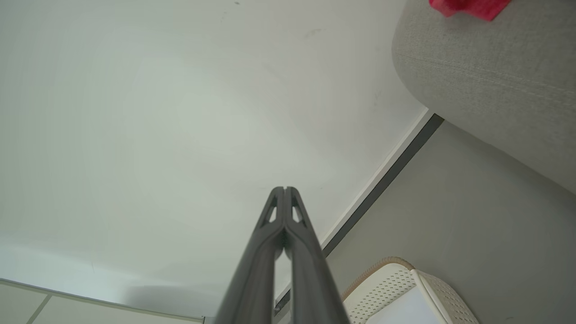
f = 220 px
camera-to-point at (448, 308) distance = 33.8 centimeters.
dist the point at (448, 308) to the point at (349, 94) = 48.0 centimeters.
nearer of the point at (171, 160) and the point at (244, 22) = The point at (244, 22).
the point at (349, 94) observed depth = 54.9 centimeters.
